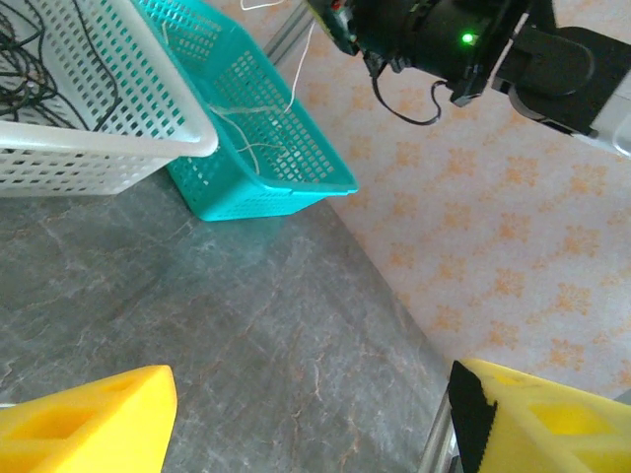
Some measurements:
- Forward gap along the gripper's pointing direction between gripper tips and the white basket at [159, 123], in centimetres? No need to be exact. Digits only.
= 29
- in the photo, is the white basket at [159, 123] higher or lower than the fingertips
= higher
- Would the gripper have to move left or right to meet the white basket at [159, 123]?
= left
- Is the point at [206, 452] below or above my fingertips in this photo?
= below
